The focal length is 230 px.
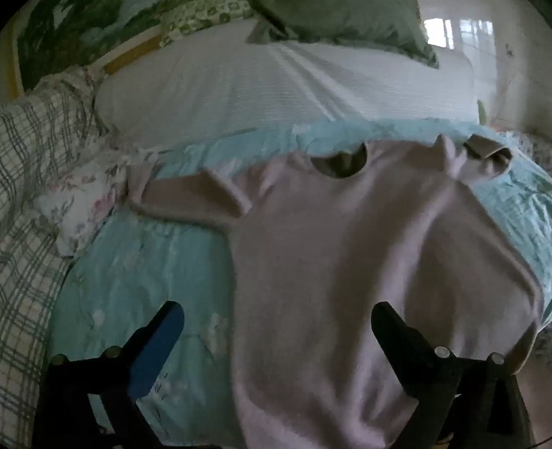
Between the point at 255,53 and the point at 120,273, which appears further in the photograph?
the point at 255,53

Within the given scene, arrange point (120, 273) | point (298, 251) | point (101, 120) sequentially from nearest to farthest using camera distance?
point (298, 251), point (120, 273), point (101, 120)

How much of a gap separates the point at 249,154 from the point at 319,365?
23.66 inches

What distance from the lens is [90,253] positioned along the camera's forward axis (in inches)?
17.47

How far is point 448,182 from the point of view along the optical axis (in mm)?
360

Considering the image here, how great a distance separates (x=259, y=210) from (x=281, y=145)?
0.980ft

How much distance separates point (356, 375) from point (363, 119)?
28.81 inches

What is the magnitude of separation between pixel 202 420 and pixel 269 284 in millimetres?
199

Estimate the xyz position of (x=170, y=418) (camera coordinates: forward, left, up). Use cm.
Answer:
(18.0, 12.8, -23.1)

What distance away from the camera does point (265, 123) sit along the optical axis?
0.672 metres

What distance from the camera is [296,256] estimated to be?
33.8cm

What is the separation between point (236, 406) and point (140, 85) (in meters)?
0.886

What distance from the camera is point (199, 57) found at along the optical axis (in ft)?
1.831

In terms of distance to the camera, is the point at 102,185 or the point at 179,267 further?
the point at 102,185

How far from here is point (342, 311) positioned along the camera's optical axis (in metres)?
0.246

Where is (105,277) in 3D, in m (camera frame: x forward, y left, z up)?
(0.405, 0.386, -0.114)

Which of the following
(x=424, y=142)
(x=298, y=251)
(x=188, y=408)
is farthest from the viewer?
(x=424, y=142)

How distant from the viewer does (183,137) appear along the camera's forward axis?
2.223ft

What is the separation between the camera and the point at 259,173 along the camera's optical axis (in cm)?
56.6

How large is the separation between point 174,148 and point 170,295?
54.9 centimetres

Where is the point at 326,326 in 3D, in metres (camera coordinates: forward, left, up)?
(0.237, -0.056, -0.114)

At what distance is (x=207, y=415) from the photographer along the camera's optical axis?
0.594 ft

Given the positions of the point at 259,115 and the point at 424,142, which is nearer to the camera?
the point at 424,142
